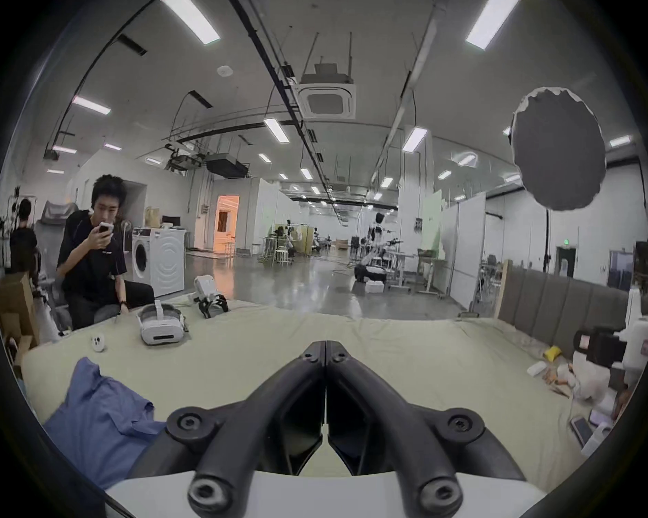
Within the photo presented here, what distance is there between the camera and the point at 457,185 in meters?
6.19

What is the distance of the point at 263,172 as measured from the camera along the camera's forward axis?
706.6cm

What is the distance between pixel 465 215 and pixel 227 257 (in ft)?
20.94

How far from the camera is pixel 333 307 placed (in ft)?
8.60

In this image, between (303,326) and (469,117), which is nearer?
(303,326)

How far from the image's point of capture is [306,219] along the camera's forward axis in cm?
724.0

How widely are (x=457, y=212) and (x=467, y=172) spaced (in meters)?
4.83

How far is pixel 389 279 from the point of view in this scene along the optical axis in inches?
170.27

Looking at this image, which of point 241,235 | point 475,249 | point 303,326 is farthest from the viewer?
point 241,235

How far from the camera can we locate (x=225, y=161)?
18.068 ft

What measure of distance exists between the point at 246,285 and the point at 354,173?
625.3 centimetres

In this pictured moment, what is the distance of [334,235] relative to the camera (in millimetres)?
7040

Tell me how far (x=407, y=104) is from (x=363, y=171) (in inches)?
157.05

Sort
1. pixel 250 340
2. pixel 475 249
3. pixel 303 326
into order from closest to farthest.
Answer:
pixel 250 340
pixel 303 326
pixel 475 249

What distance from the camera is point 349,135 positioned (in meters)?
5.87

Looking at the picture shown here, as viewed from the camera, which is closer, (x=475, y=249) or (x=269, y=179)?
(x=475, y=249)

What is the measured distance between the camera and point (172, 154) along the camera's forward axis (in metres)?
4.79

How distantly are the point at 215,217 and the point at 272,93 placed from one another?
16.075 ft

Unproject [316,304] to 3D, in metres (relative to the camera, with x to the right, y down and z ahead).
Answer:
(-0.099, 0.642, 2.675)

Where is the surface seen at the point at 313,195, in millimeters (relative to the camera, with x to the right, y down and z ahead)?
(-395, -2475, 7296)

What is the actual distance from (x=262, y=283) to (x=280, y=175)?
5.43 meters

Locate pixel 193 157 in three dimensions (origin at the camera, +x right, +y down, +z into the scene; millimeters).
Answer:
(-4742, -3659, 5402)

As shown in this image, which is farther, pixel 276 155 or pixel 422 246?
pixel 276 155
